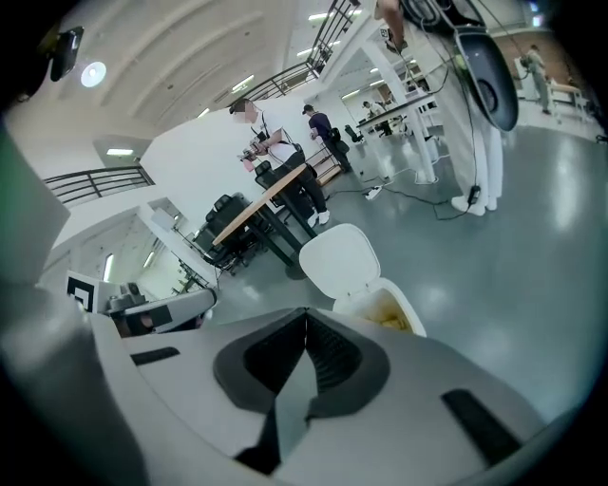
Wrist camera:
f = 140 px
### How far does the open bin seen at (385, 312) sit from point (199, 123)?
13.6 ft

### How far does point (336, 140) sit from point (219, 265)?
11.2 ft

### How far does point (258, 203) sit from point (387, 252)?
2.8 ft

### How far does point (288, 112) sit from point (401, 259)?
11.1 ft

